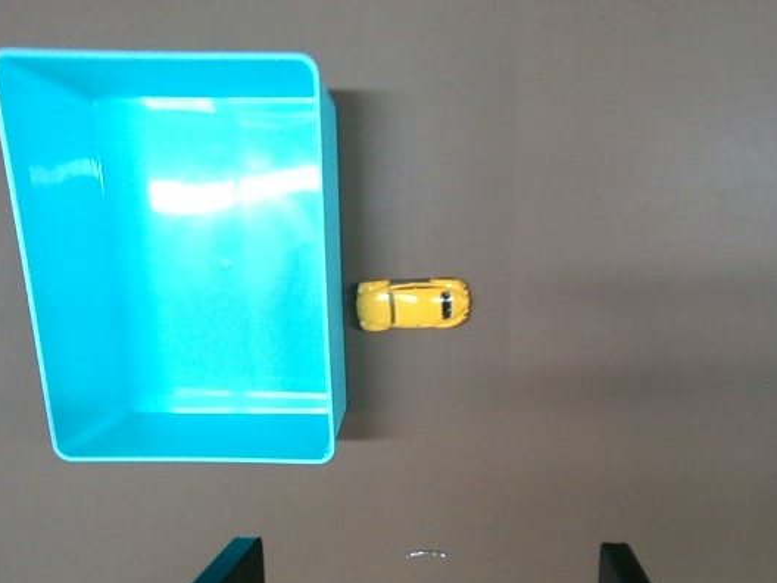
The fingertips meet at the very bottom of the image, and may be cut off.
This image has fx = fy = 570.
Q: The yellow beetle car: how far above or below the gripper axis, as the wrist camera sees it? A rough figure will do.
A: It's 3 inches up.
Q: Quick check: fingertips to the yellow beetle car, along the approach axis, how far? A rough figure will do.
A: The yellow beetle car: 15 inches.
